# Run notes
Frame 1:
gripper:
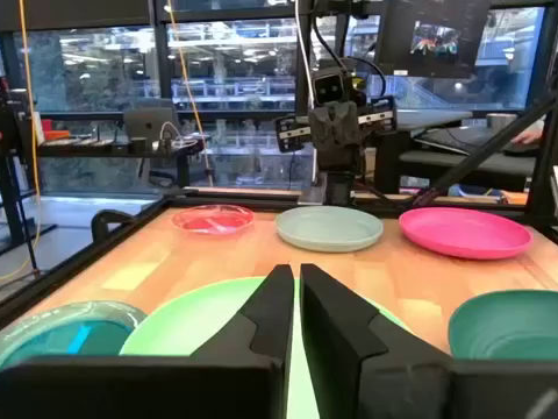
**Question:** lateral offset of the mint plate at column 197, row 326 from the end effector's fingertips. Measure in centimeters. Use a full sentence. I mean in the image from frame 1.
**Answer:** Lining my fingers up with the mint plate at column 197, row 326 takes a sideways move of 7.1 cm left.

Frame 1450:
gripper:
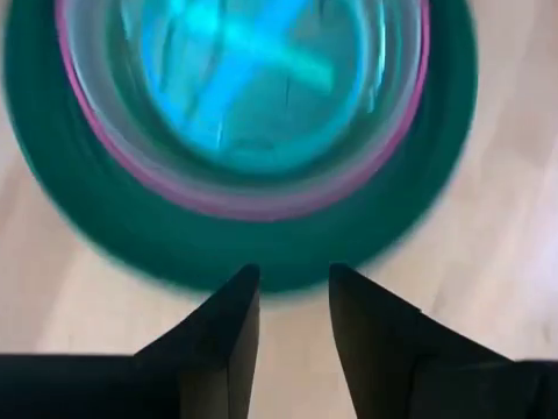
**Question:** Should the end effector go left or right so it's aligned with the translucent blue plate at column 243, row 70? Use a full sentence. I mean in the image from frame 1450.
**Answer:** Compared with the jaws, the translucent blue plate at column 243, row 70 is off to the left.

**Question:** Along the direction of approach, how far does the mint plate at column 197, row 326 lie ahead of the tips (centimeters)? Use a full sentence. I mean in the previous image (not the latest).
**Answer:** Counting only the direction the gripper points, the mint plate at column 197, row 326 is ahead of the jaw tips by 21.2 cm.

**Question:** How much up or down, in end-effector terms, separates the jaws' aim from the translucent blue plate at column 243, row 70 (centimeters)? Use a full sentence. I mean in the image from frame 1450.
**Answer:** In the wrist view, the vertical jog that puts the tool tip in line with the translucent blue plate at column 243, row 70 is 5.9 cm up.

